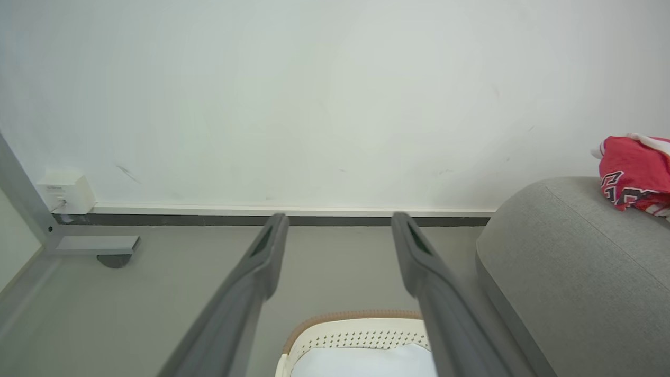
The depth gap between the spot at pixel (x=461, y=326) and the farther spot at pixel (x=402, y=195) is 28.9 inches.
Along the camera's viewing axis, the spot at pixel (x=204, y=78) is 21.4 inches out.
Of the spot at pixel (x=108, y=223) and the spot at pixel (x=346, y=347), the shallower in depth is the spot at pixel (x=346, y=347).
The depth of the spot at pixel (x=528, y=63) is 24.0 inches.
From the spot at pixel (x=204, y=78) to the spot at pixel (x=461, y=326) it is 24.8 inches.
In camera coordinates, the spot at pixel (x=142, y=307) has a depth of 21.0 inches.
